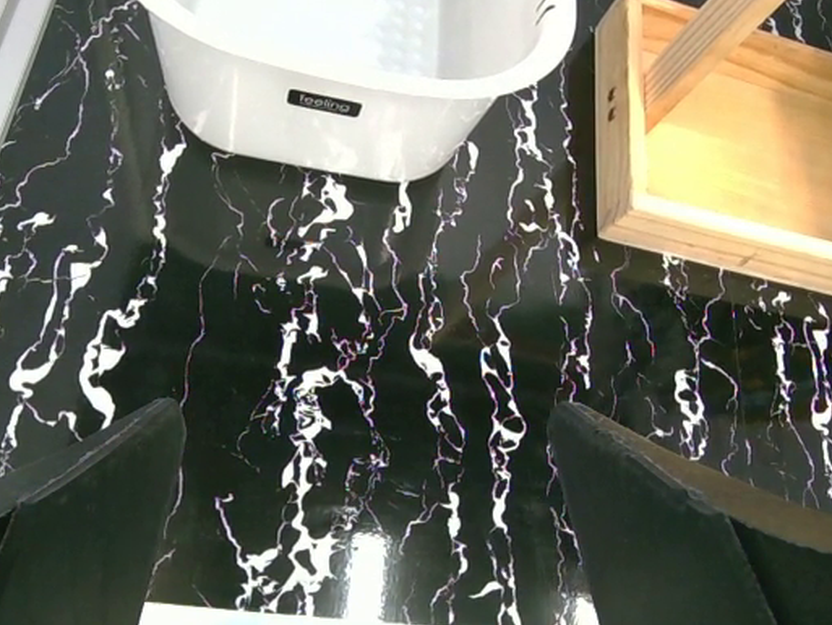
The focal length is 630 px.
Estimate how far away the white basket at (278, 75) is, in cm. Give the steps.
Physical span ≈ 25.1 cm
Opposite edges: (161, 57), (561, 57)
Apparent span = 561 − 161 = 400 px
Depth = focal length × physical span ÷ apparent span = 630 × 25.1 ÷ 400 = 39.5 cm
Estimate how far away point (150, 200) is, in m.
0.45
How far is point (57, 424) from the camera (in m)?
0.39
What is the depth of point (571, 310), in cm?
50.3
